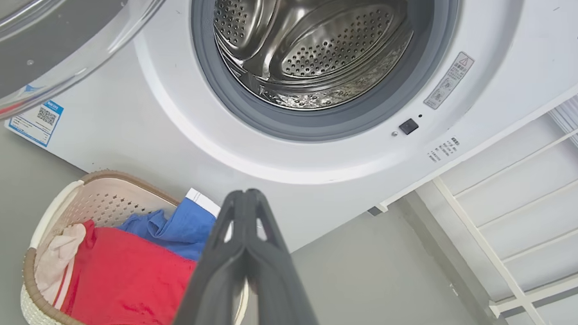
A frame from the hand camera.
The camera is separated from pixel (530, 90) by 46.1 cm.
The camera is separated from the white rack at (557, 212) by 160.9 cm.
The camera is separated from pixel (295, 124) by 52.9 cm.
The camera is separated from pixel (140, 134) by 50.3 cm.
